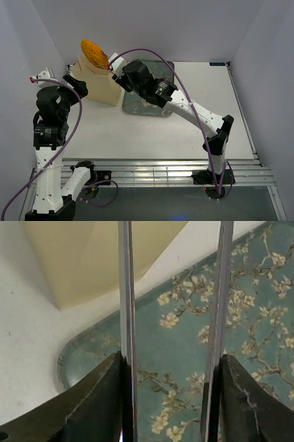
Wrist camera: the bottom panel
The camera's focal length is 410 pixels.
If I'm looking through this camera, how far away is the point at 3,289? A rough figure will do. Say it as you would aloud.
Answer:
Four hundred seventy-nine millimetres.
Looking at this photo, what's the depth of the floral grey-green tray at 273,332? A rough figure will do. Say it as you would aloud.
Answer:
Five hundred sixty-seven millimetres.
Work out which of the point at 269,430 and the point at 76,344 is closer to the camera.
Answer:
The point at 269,430.
